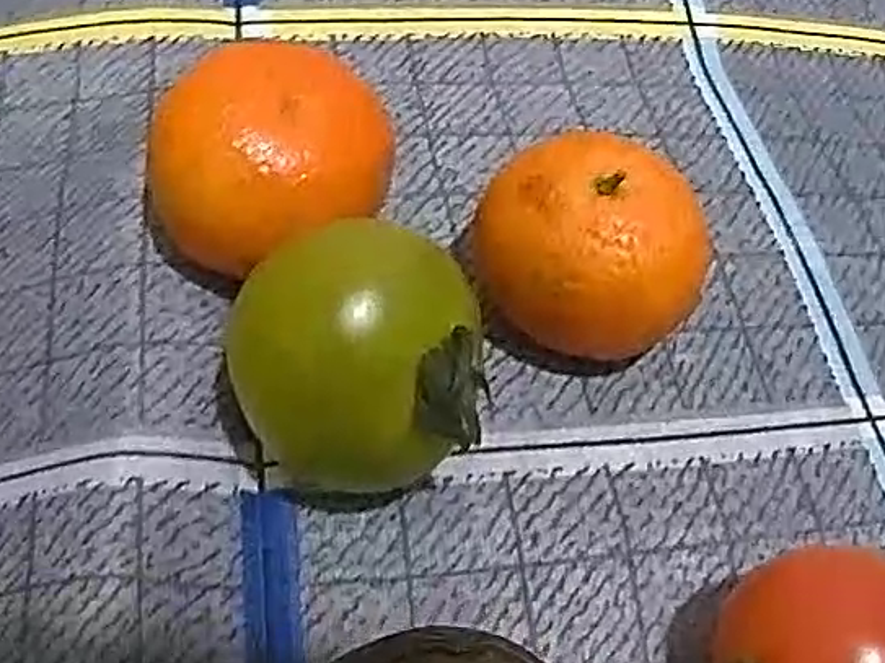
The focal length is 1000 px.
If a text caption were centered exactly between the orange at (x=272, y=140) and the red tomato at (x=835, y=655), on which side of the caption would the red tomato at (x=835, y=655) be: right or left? Right
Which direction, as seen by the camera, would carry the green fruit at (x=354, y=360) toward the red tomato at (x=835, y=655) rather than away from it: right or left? Right
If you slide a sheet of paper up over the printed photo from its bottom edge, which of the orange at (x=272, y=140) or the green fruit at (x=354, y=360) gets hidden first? The green fruit
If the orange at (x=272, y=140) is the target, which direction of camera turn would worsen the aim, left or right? Right
